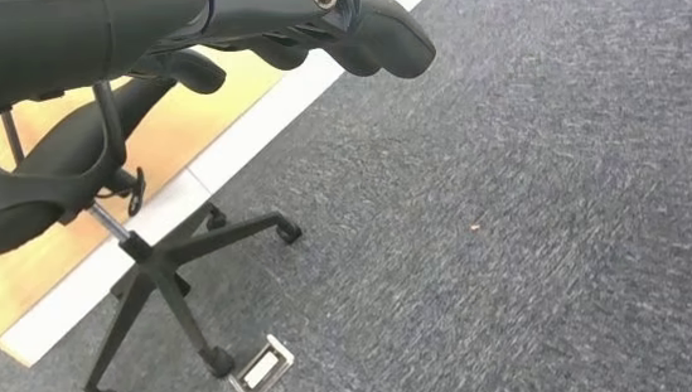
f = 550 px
Find the distance between the spot at pixel (465,366) and the camera.
1. 21.8cm
2. 33.0cm
3. 75.7cm
4. 50.0cm
4
Which lies at the greater depth: the spot at pixel (634,51) or the spot at pixel (566,324)?
1. the spot at pixel (634,51)
2. the spot at pixel (566,324)
1
Which is nearest the camera out of the spot at pixel (392,363) and the spot at pixel (202,339)?
1. the spot at pixel (392,363)
2. the spot at pixel (202,339)
1
